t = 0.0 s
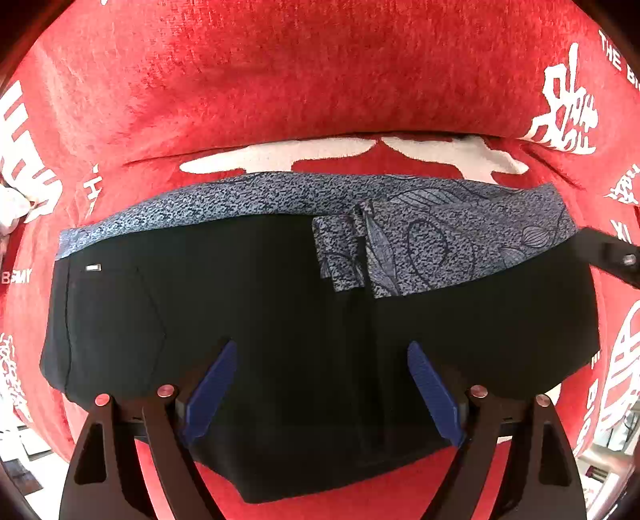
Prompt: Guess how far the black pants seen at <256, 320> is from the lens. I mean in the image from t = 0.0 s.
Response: 13.7 cm

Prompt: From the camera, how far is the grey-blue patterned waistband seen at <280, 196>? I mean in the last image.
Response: 14.8 cm

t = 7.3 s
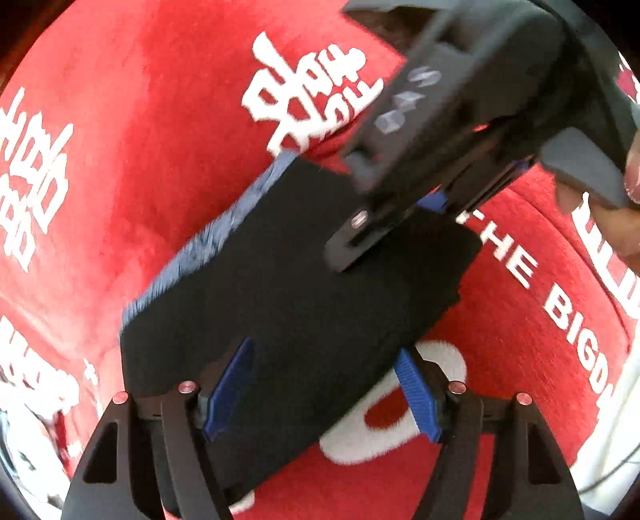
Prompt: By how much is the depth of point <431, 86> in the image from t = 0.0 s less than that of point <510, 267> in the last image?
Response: 3.2 cm

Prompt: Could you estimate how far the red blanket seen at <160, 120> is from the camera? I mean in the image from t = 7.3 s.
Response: 18.2 cm

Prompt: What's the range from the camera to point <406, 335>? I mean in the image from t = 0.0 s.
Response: 13.4 cm

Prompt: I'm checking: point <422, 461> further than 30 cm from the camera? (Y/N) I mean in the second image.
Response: N

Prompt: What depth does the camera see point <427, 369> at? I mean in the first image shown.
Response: 9.4 cm

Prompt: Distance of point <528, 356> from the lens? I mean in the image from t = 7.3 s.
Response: 14.1 cm

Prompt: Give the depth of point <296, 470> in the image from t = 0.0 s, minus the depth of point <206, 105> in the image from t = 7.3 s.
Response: -8.7 cm

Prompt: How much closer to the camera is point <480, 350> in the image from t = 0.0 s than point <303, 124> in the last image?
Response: 12.0 cm

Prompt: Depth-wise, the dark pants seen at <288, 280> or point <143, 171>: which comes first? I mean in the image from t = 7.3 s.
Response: The dark pants seen at <288, 280>

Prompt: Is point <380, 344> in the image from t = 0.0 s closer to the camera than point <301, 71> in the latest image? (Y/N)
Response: Y

